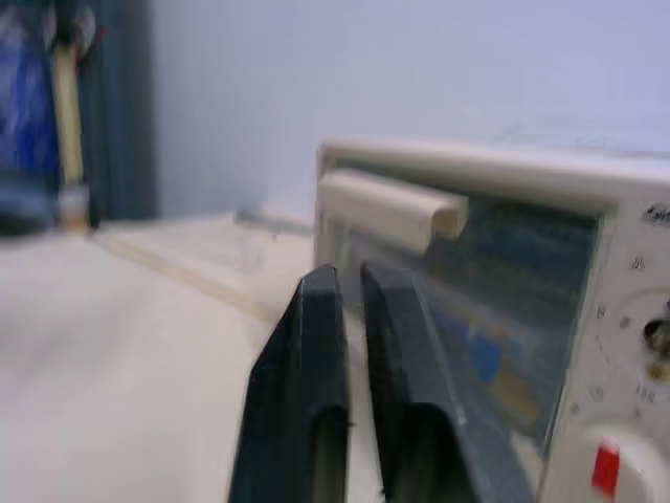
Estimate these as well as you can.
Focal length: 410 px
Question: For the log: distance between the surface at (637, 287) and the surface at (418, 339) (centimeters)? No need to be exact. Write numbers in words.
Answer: Fourteen centimetres.

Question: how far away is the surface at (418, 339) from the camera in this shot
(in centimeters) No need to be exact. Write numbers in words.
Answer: Seven centimetres.

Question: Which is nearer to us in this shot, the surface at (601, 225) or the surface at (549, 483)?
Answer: The surface at (601, 225).

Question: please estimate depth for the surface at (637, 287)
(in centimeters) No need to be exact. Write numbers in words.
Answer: Sixteen centimetres.

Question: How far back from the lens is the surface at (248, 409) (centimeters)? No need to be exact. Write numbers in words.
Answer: Six centimetres.

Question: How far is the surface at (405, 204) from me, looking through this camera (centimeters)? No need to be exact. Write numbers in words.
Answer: Twenty-four centimetres.

